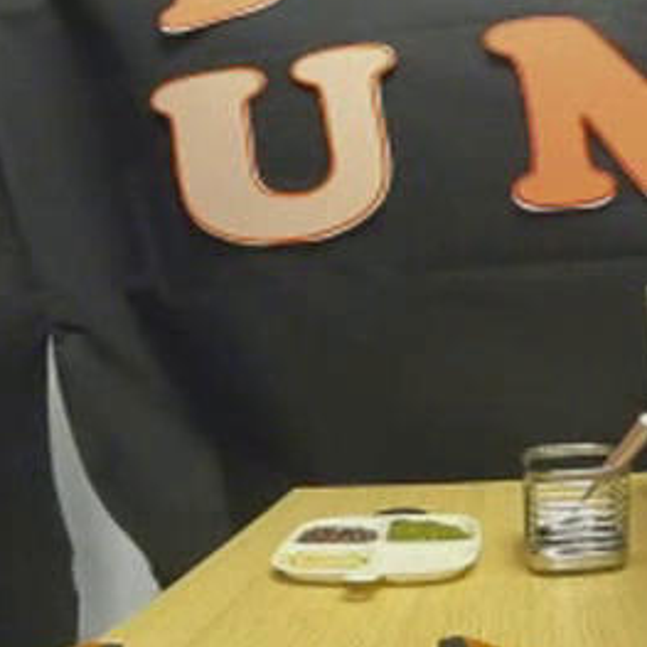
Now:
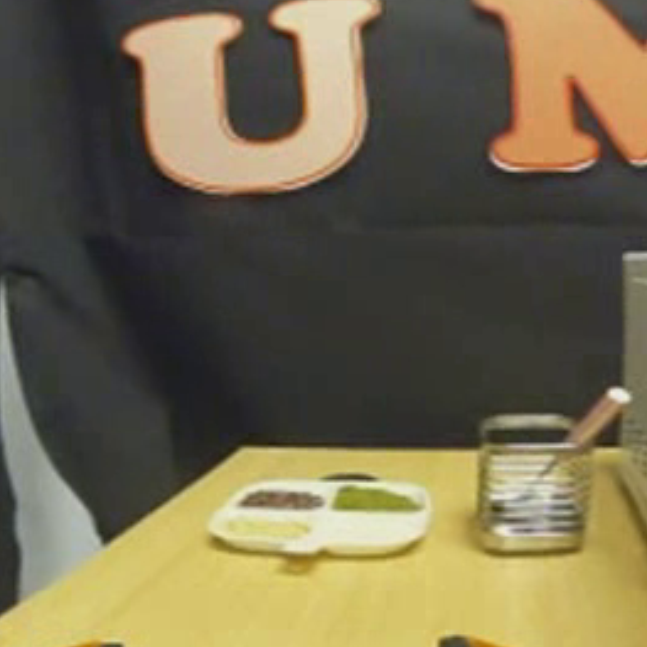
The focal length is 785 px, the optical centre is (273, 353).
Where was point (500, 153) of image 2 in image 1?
[522, 194]
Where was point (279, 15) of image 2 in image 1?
[299, 68]
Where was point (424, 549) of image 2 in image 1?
[476, 574]
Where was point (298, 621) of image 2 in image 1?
[363, 646]
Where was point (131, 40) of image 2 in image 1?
[159, 97]
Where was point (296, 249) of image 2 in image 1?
[335, 296]
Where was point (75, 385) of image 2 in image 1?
[126, 435]
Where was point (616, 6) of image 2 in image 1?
[620, 41]
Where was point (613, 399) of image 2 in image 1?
[645, 424]
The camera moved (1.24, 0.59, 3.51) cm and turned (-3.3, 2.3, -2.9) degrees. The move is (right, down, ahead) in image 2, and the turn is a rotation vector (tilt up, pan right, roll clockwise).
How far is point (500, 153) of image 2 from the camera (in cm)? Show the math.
In image 1: (522, 194)
Lens distortion: too large to triangulate
Depth by eye ≈ 85.9 cm
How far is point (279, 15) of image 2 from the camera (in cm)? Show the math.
In image 1: (299, 68)
Lens distortion: too large to triangulate
Depth by eye ≈ 91.3 cm
